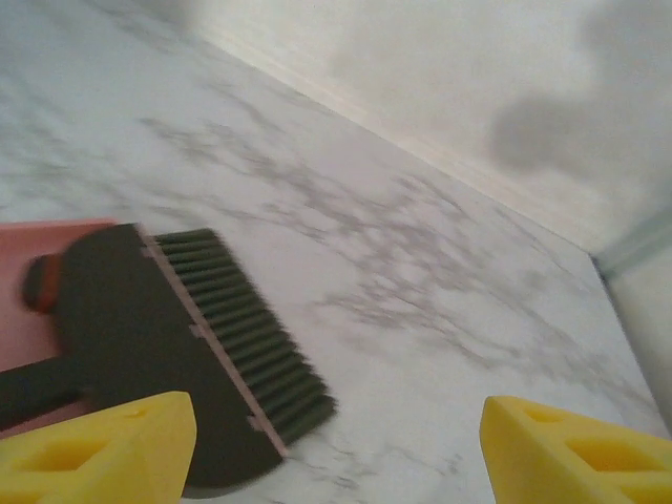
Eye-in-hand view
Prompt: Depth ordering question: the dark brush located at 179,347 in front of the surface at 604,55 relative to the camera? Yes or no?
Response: yes

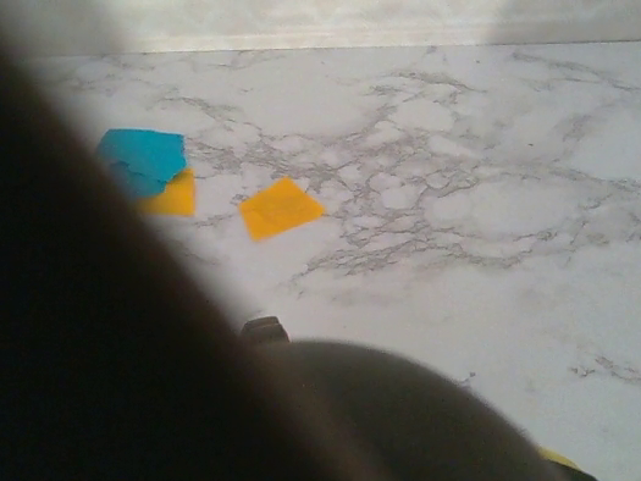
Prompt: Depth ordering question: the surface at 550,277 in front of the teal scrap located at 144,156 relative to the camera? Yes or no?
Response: yes

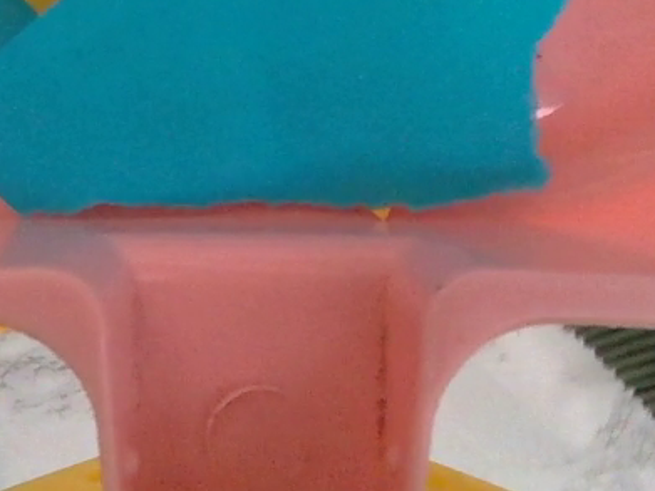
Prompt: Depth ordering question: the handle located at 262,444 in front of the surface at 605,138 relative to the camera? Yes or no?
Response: yes

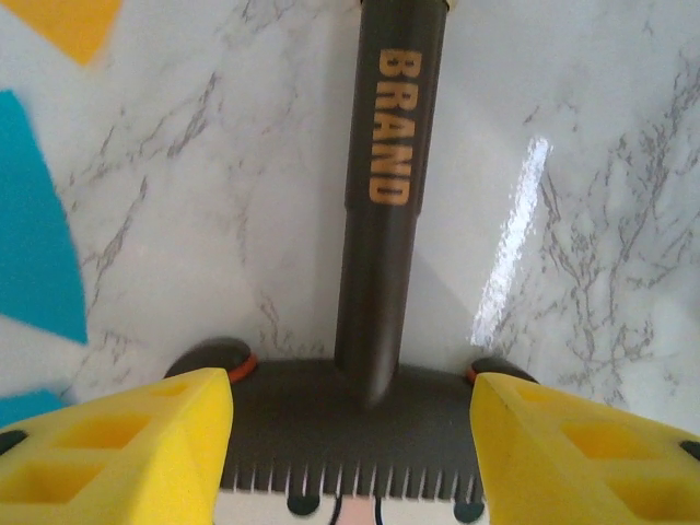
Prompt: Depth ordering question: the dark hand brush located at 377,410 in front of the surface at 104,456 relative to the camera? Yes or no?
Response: no

